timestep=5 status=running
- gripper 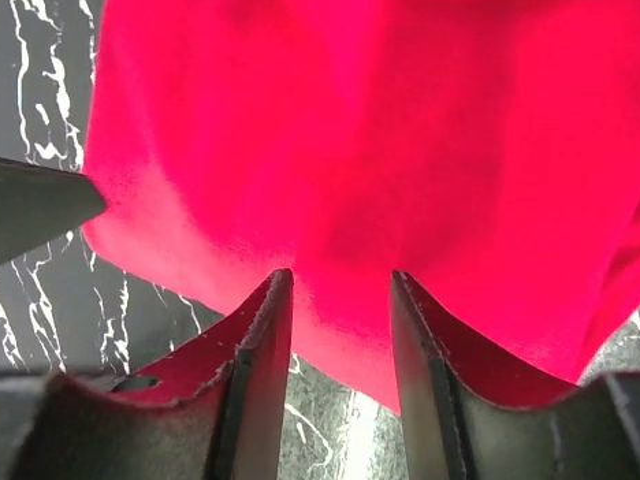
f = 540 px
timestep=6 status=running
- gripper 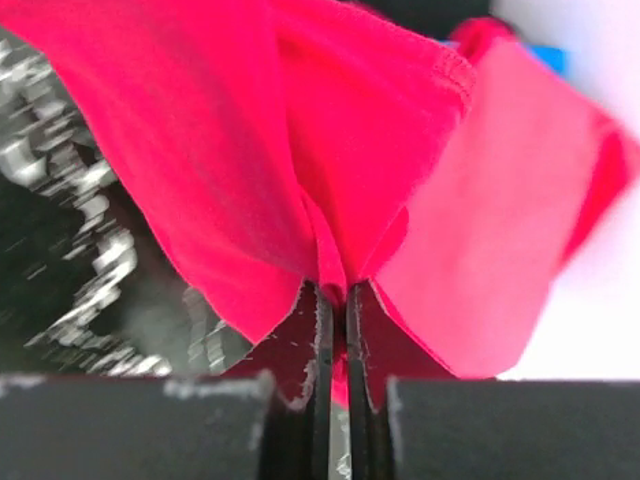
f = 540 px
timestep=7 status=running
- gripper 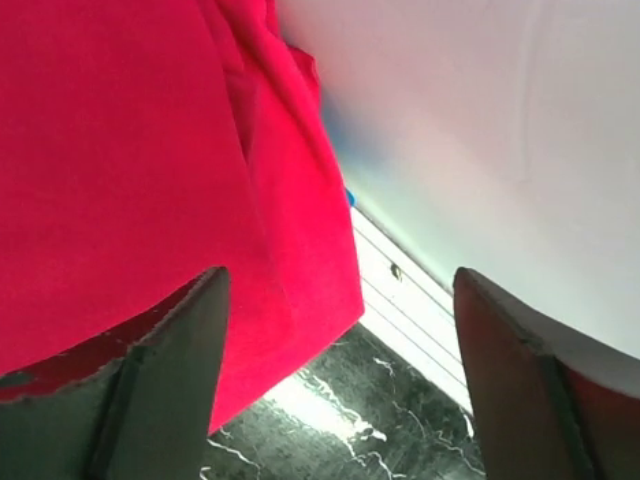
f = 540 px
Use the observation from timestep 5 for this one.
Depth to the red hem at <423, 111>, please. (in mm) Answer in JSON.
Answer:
{"estimate_mm": 154}
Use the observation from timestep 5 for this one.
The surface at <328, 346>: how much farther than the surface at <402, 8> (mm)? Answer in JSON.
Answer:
{"estimate_mm": 34}
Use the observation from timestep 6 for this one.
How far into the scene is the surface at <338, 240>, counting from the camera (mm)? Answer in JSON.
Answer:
{"estimate_mm": 141}
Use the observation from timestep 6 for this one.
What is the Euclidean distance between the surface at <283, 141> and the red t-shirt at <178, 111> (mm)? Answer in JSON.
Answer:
{"estimate_mm": 31}
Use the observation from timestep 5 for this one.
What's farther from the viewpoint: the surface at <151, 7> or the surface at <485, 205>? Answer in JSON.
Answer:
{"estimate": "surface at <151, 7>"}
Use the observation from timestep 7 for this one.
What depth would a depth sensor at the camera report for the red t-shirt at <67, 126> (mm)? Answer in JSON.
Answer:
{"estimate_mm": 179}
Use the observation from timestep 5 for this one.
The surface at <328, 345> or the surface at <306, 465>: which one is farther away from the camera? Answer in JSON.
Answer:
{"estimate": "surface at <306, 465>"}
